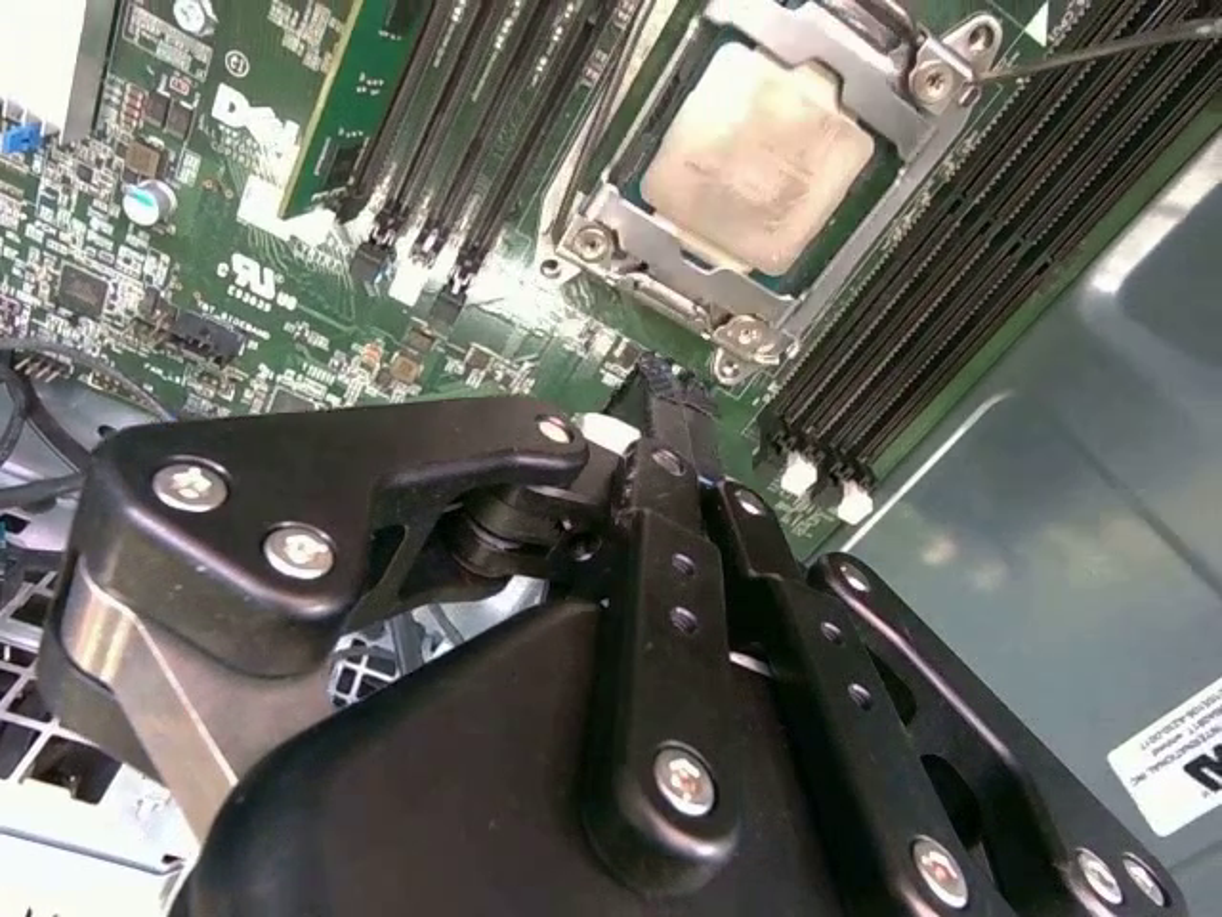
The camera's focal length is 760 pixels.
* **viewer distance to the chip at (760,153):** 17 centimeters.
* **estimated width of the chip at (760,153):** 4 centimeters.
